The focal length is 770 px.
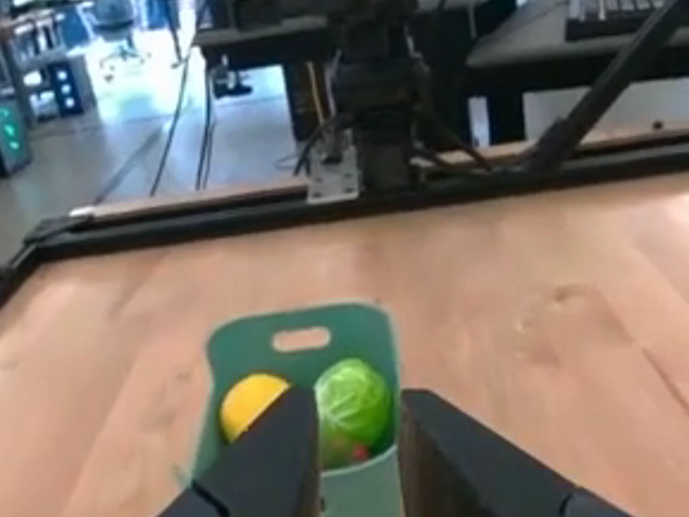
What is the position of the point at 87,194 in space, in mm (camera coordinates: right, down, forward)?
(-1307, -324, 3845)

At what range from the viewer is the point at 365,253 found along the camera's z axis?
2.179 feet

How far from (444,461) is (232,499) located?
0.024m

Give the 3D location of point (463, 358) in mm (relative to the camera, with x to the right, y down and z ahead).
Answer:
(73, 63, 483)

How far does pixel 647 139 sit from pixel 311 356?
503 millimetres

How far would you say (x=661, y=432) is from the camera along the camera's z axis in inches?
15.38

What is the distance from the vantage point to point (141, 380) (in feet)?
1.682

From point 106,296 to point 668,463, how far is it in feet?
1.525

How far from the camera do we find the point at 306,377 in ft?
1.424

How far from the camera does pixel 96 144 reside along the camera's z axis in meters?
4.763

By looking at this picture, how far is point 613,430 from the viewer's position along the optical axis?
15.65 inches

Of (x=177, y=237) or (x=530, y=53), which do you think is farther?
(x=530, y=53)

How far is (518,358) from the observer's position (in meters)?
0.474

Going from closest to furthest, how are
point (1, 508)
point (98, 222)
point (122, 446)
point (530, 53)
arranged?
point (1, 508) < point (122, 446) < point (98, 222) < point (530, 53)

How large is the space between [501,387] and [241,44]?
34.81 inches

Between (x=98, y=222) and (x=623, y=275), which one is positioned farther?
(x=98, y=222)

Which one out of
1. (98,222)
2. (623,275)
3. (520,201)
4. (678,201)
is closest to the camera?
(623,275)

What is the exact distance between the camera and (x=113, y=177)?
406.7 centimetres

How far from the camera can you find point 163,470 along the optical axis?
16.40 inches

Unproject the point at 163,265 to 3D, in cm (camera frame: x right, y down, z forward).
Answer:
(-16.9, 0.7, 71.0)

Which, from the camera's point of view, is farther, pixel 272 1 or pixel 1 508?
pixel 272 1

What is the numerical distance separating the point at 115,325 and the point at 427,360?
26.1 centimetres

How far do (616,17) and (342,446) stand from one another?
85.9 cm
